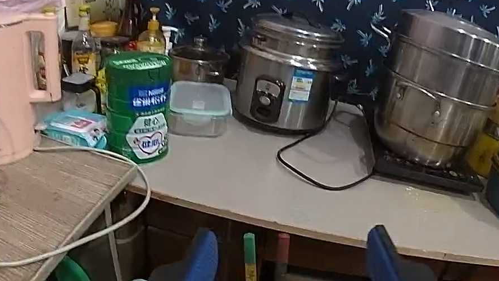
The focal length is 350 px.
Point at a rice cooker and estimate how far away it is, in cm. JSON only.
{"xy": [286, 74], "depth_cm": 75.2}
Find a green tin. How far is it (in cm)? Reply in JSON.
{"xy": [137, 109], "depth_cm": 55.1}
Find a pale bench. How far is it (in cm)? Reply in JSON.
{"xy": [290, 187], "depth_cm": 64.4}
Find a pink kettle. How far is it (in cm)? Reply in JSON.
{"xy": [11, 87], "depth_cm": 42.1}
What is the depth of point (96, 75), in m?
0.75
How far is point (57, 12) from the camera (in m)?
0.73
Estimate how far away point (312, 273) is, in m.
1.02
